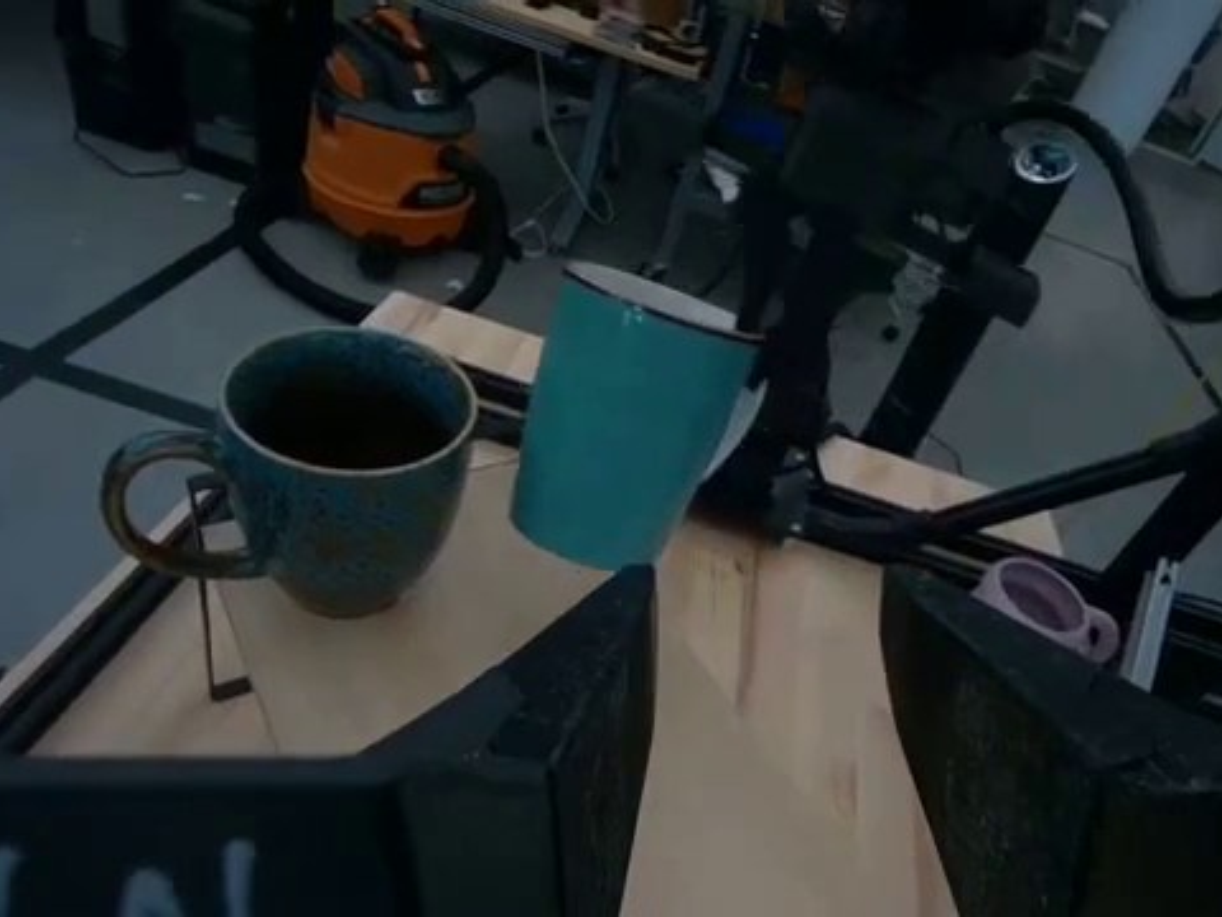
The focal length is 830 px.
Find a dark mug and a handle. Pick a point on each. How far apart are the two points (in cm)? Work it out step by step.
Dark mug: pixel (337, 444), depth ≈ 39.3 cm
Handle: pixel (184, 561), depth ≈ 33.9 cm
Offset in the image plane ≈ 6.4 cm
Depth offset = 39.3 - 33.9 = 5.4 cm
Distance = √(offset in the image plane² + depth offset²) = √(6.4² + 5.4²) = 8.4 cm
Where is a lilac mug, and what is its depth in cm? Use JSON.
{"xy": [1022, 589], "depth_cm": 65.2}
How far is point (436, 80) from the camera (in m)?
2.34
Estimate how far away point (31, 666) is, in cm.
45.8
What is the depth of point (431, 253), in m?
2.56
